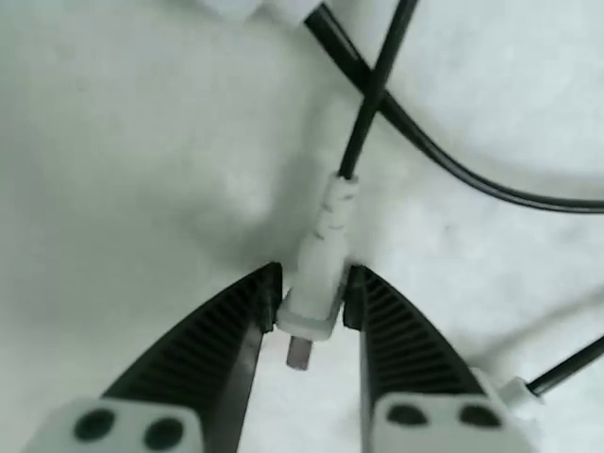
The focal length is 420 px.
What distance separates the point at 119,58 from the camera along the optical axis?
0.310ft

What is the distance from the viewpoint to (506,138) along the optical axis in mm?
102

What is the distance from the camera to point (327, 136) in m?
0.102

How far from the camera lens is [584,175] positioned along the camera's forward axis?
0.349ft

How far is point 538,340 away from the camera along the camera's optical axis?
0.435 ft

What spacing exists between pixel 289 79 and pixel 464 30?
3.9 centimetres

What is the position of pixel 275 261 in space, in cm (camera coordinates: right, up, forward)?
(-1.0, -1.0, 11.9)

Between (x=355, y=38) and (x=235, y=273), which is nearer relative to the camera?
(x=355, y=38)

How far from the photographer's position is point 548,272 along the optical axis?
0.396 feet

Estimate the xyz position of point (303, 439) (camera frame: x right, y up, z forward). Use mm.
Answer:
(-3, -78, 156)

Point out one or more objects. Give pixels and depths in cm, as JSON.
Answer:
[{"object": "metal prong", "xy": [298, 350], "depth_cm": 11.9}, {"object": "white two-prong plug", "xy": [322, 251], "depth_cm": 10.7}]

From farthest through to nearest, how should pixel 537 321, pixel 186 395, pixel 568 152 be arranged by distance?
pixel 537 321
pixel 568 152
pixel 186 395

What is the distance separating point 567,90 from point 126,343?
0.140m

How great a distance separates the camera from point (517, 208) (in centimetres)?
11.1

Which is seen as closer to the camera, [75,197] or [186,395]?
[186,395]

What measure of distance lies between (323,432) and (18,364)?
0.106m

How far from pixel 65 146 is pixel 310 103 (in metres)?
0.061

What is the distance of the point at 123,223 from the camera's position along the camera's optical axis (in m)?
0.114
